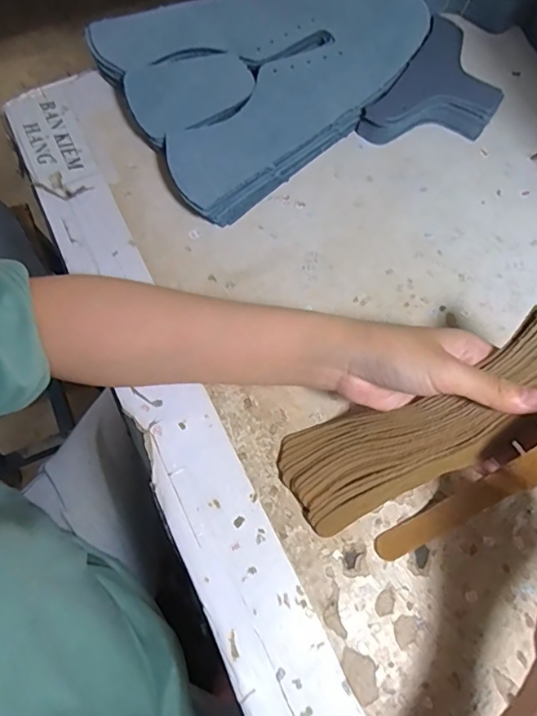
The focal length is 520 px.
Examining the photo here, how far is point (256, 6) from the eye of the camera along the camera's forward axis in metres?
0.46

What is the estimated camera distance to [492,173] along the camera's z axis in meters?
0.45

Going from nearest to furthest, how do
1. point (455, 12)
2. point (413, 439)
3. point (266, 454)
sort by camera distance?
point (413, 439), point (266, 454), point (455, 12)

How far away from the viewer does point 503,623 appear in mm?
339

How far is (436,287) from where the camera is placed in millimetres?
412

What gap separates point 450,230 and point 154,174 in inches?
9.90

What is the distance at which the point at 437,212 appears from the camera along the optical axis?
433 millimetres

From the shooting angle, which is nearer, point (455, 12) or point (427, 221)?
point (427, 221)

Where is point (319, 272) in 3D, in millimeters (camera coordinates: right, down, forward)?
(40, -68, 410)

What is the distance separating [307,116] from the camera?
1.389ft

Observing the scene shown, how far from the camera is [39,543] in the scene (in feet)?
0.88

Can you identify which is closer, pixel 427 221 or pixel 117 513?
pixel 427 221

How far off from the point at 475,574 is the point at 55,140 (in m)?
0.46

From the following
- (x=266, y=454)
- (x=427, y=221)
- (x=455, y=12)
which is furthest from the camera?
(x=455, y=12)

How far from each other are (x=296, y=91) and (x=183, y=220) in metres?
0.15

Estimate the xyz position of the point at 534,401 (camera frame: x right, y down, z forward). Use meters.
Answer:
(0.141, 0.022, 0.285)

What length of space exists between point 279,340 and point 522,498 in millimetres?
200

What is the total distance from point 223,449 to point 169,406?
0.158 feet

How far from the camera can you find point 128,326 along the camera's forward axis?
12.76 inches

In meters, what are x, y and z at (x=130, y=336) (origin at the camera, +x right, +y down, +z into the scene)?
(-0.087, -0.014, 0.323)

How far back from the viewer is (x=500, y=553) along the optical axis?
352mm

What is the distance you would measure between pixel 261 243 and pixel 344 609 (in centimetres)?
26.7

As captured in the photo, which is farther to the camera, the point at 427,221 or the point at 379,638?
the point at 427,221
